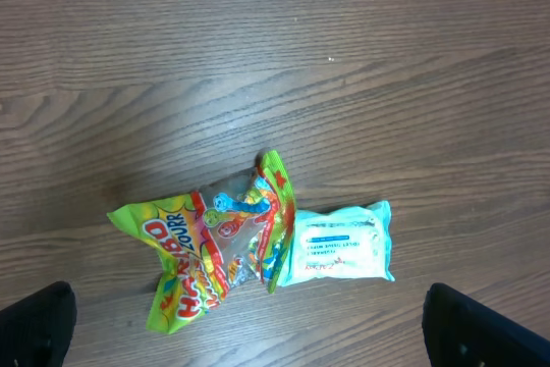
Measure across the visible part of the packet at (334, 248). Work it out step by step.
True span ~ 6.6 cm
Opposite edges: (333, 212), (336, 277)
Span in the image = sqrt((336 - 333)**2 + (277 - 212)**2) = 65 px
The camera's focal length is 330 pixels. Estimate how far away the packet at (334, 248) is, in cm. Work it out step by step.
Depth = focal length * true span / span in the image = 330 * 6.6 / 65 = 33.5 cm
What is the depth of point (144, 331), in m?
0.34
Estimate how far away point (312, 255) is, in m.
0.32
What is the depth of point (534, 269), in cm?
42.7
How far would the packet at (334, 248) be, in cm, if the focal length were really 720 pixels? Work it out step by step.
Depth = focal length * true span / span in the image = 720 * 6.6 / 65 = 73.1 cm
